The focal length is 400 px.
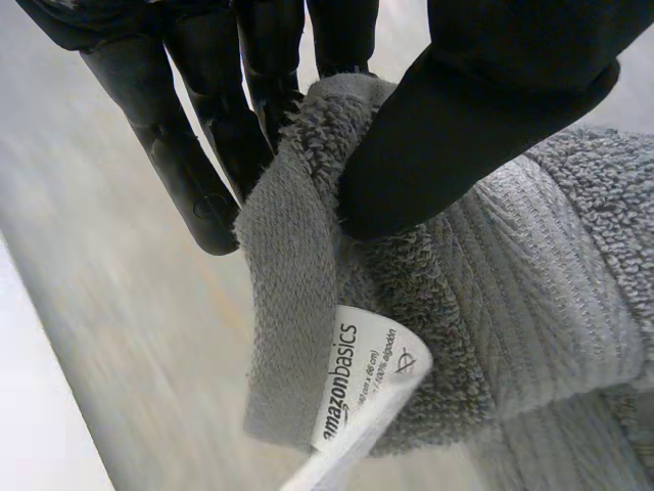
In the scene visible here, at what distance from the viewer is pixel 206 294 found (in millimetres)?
540

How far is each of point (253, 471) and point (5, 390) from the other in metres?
0.309

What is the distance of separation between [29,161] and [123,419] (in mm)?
411

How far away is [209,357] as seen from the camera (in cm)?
51.8

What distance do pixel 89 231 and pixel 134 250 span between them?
0.075 meters

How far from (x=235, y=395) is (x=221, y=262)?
17.6cm

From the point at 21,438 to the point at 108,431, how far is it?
3.43 inches

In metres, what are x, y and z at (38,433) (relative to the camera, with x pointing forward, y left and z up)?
(0.465, 0.339, -0.216)

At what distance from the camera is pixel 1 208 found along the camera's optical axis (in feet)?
1.889

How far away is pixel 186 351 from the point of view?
51.9cm

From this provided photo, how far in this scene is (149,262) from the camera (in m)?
0.554

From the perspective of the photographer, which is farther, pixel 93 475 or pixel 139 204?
pixel 139 204

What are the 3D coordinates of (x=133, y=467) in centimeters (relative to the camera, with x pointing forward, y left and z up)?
(48.4, 23.7, -26.7)

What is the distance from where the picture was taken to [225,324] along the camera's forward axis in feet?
1.735

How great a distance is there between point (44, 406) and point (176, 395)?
154 mm

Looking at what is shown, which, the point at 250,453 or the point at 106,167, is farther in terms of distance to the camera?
the point at 106,167

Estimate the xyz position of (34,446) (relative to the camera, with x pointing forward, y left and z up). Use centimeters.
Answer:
(45.7, 33.7, -22.7)

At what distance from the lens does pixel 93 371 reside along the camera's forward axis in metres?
0.513

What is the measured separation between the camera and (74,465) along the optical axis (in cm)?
46.5

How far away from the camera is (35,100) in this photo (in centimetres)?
63.2
